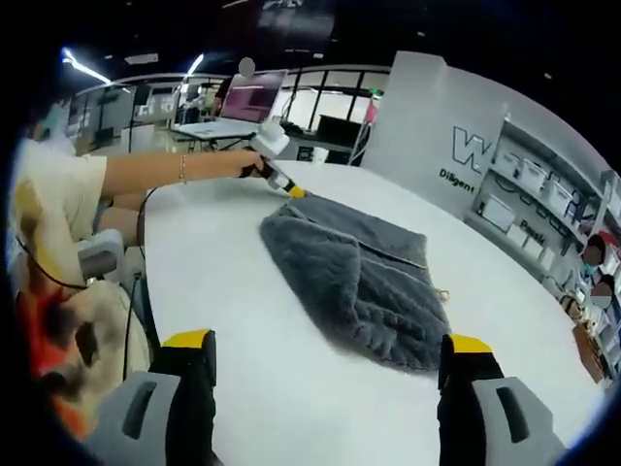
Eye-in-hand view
Q: What distance separates pixel (343, 358) from the camera? Tell me briefly.
A: Roughly 18.9 centimetres.
Q: What's the depth of pixel (369, 282) in this frame? Tell me briefly.
A: 26.2 centimetres or so.
Q: In this picture, how far from the camera is pixel (198, 311)? Tell me briefly.
A: Somewhere near 18.6 centimetres.
Q: From this vantage point, how far off is pixel (483, 143)? Answer in a sentence.
A: Pixel (483, 143) sits about 171.7 centimetres away.
